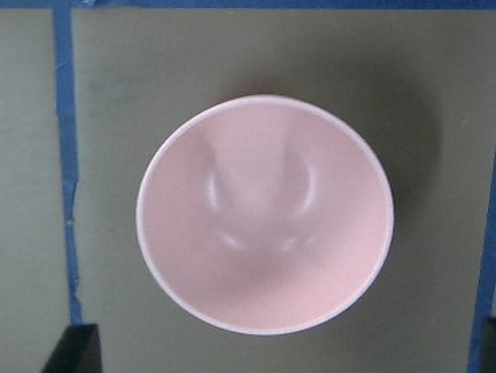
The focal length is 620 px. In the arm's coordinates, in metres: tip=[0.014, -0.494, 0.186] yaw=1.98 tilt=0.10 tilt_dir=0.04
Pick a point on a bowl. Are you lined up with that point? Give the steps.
Bowl: at (266, 201)
Going straight down, the gripper lands at: (277, 154)
Error right in the picture ≈ -0.007 m
Error up in the picture ≈ -0.028 m
Picture right, in the arm's axes = (cos(yaw), sin(yaw)) = (cos(1.98), sin(1.98)) = (-0.398, 0.917)
Picture up, in the arm's axes = (-sin(yaw), cos(yaw)) = (-0.917, -0.398)
Move = error right · picture right + error up · picture up = -0.007 · (-0.398, 0.917) + (-0.028) · (-0.917, -0.398) = (0.028, 0.005) m
Goal = tip + move = (0.014, -0.494) + (0.028, 0.005) = (0.042, -0.489) m
Length of the move = √(0.028² + 0.005²) = 0.028 m
Lined up (within 0.02 m)? 0.028 ≥ 0.02, so no
